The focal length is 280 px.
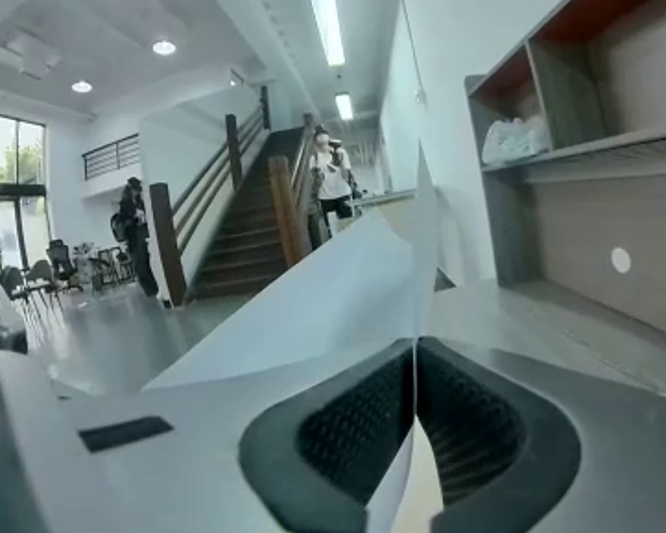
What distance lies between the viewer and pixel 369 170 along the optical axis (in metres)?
4.09

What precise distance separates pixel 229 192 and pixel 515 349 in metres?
4.54

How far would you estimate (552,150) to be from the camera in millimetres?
323

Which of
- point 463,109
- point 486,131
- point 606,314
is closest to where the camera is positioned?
point 606,314

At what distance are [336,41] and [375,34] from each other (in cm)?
71.1

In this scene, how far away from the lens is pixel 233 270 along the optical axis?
3.33 meters

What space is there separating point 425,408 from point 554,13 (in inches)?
19.74

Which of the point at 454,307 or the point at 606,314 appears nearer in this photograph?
the point at 606,314

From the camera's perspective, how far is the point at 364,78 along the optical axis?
130.86 inches

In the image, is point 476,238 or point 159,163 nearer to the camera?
point 476,238

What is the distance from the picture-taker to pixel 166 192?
288.6cm

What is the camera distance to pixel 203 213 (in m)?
3.58

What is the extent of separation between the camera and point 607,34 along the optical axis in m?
0.20

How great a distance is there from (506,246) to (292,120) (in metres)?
4.50

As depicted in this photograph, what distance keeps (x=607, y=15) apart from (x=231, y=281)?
3472mm

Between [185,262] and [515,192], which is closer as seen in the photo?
[515,192]

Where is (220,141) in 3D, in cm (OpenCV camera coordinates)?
(-189.1, -190.0, 419.6)

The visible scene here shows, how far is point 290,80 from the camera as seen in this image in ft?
10.45

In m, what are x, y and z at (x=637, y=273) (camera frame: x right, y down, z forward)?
(0.529, 0.048, 0.311)

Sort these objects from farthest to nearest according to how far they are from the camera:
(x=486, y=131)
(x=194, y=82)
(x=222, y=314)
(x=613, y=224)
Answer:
1. (x=194, y=82)
2. (x=222, y=314)
3. (x=486, y=131)
4. (x=613, y=224)

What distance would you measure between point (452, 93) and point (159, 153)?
3305 mm

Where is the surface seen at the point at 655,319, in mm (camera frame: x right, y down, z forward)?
(539, 136, 282)

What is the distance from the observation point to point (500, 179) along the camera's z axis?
2.036 feet
